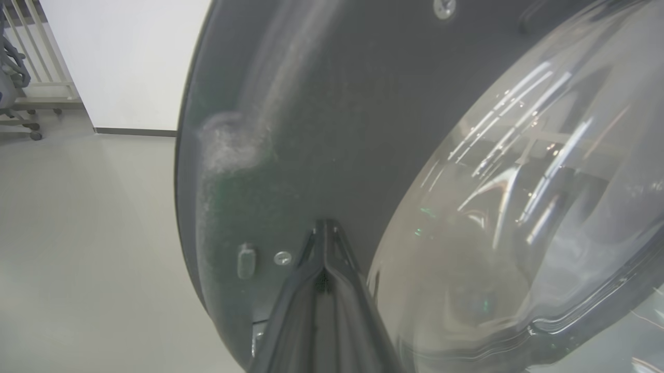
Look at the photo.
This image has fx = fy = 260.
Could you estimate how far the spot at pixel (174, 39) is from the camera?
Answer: Roughly 875 mm
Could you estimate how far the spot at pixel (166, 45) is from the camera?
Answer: Roughly 886 mm
